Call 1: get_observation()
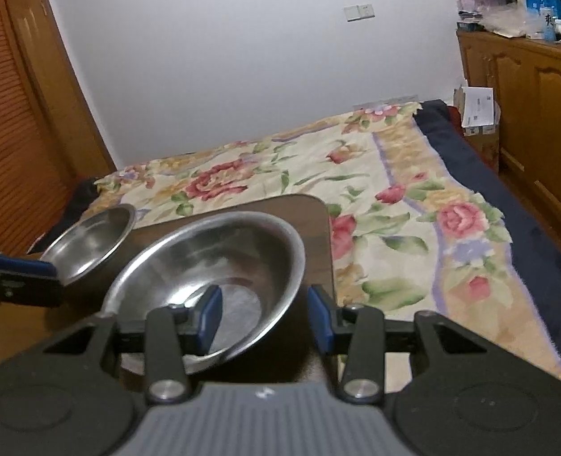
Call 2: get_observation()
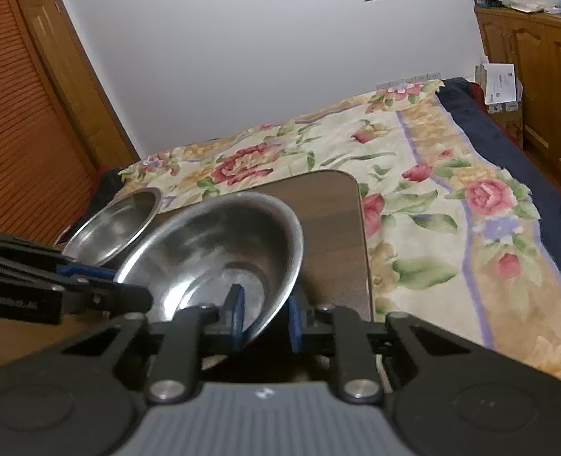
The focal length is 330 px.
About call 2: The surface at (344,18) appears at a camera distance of 162 centimetres.
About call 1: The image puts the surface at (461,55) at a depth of 163 centimetres.
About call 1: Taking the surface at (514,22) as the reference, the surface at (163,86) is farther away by 95 centimetres.
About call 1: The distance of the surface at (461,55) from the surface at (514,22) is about 62 centimetres.
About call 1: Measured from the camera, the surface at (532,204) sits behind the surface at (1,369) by 117 centimetres.
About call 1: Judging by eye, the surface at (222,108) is 202 centimetres from the camera.
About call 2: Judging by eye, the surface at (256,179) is 101 centimetres from the camera.
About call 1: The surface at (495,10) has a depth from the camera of 116 centimetres.
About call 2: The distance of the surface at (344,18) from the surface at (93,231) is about 188 centimetres.
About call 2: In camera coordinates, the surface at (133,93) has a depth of 209 centimetres.
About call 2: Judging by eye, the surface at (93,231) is 32 centimetres from the camera.
